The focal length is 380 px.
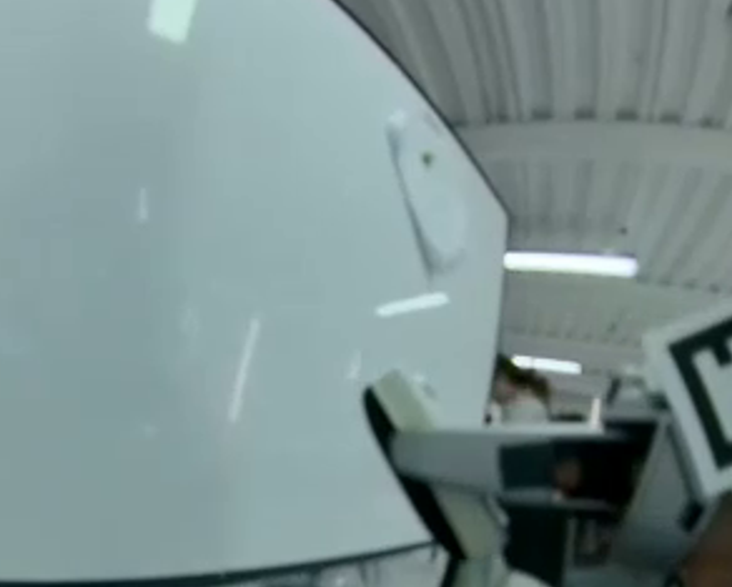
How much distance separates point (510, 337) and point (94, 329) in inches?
226.24

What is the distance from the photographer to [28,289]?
24.5cm

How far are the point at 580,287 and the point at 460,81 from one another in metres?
2.65

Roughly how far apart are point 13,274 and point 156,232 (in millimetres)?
140

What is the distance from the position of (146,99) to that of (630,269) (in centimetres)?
319.2

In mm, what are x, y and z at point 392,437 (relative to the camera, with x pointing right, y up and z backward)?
(15, -73, -187)

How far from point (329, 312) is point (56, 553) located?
0.43 metres

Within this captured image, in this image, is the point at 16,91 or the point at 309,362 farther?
the point at 309,362

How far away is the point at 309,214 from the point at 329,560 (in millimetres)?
510

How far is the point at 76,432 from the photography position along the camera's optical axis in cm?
25.4

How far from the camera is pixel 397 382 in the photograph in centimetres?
21.0

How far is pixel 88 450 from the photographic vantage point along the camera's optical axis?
0.26 m

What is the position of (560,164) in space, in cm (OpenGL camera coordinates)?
(129.6, 89.4, -254.3)

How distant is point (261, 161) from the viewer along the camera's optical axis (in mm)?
457

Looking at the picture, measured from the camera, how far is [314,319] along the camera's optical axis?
1.631ft

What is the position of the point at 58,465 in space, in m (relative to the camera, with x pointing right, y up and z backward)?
(-0.265, -0.138, -0.236)

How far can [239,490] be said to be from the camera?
37.6 cm

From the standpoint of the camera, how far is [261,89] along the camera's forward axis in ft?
1.55

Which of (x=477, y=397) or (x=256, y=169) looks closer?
(x=256, y=169)

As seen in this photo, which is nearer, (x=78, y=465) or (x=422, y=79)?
(x=78, y=465)

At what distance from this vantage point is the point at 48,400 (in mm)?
242

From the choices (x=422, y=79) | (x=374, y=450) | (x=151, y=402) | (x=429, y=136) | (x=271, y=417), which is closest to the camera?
(x=151, y=402)

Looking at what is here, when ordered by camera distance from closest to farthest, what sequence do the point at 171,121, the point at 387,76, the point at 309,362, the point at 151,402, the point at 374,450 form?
the point at 151,402
the point at 171,121
the point at 309,362
the point at 374,450
the point at 387,76
